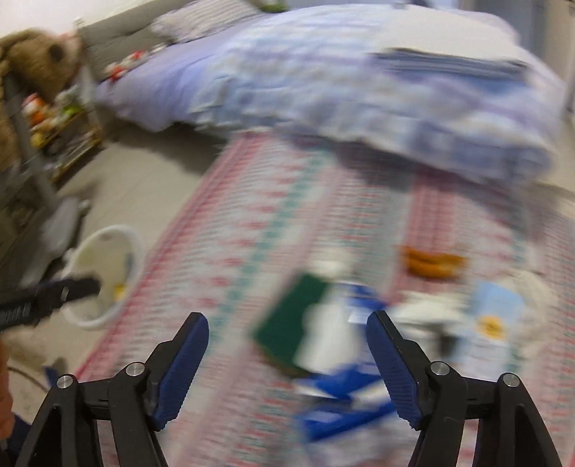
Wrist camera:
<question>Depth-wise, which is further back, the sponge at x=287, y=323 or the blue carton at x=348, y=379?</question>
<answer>sponge</answer>
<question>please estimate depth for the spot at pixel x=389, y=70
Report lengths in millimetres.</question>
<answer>261</answer>
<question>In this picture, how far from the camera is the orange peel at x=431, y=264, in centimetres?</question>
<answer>22.8</answer>
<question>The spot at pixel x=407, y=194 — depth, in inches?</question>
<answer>12.1</answer>
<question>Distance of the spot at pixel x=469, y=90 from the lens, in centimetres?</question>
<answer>21.9</answer>
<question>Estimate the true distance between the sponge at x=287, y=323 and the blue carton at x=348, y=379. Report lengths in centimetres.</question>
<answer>7.2</answer>
